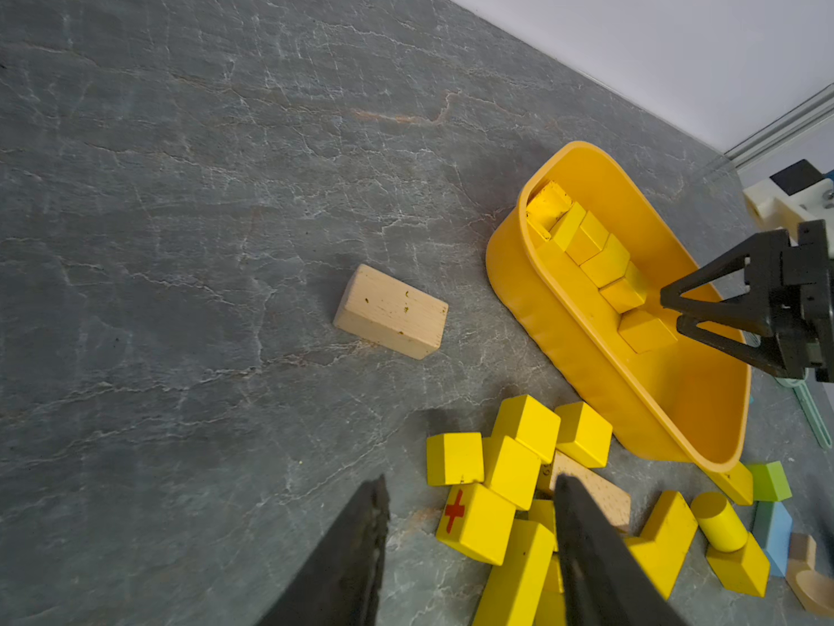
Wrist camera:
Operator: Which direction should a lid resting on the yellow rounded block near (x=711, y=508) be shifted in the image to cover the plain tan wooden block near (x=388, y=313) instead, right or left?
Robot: left
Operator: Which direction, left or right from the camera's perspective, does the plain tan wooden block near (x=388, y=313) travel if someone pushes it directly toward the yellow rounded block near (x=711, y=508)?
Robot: right
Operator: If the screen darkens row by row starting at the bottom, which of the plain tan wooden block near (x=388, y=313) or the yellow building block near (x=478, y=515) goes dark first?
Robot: the yellow building block
